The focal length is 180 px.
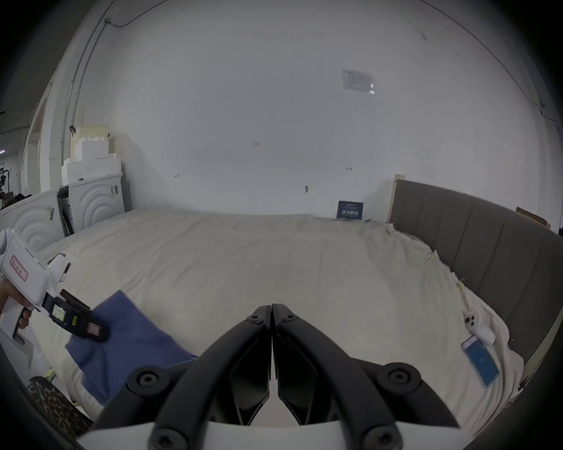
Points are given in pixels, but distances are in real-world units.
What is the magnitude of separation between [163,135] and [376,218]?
5.734 feet

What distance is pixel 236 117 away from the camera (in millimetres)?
1024

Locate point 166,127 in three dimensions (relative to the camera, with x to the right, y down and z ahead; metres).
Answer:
(-0.905, -0.783, 1.067)

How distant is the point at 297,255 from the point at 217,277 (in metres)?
0.28

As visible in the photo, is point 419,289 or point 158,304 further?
point 419,289

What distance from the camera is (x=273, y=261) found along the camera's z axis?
1.879 feet

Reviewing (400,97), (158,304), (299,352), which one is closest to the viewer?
(299,352)

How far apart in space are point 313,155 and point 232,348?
114.9cm

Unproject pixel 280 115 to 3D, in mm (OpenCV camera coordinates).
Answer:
(-1, -709, 1003)

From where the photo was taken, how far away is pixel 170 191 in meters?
1.23

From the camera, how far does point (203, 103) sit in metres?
1.00

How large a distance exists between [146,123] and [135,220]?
88.4 centimetres

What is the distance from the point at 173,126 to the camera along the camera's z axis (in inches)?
41.83

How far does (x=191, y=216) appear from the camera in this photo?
1.03m

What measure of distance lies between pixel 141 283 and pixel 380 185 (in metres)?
1.36

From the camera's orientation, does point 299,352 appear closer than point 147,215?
Yes

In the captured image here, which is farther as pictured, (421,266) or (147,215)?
(147,215)

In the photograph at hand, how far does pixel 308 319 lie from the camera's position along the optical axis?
0.35 metres

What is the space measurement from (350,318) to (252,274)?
29.7cm

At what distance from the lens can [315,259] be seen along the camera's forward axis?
58.8cm

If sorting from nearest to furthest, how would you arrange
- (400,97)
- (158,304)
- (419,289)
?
1. (158,304)
2. (419,289)
3. (400,97)

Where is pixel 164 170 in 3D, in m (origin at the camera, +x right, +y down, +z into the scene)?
(-0.934, -0.444, 1.179)

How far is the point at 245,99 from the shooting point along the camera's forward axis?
3.217 ft
